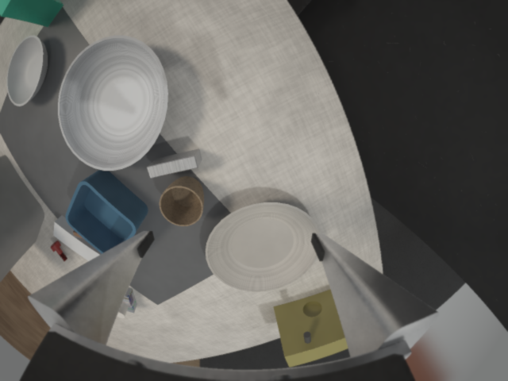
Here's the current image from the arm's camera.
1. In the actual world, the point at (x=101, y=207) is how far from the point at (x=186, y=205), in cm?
13
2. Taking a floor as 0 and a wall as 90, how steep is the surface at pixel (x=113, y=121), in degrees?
0
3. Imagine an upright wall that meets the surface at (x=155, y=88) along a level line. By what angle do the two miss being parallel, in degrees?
50
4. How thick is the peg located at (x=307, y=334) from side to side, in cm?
1
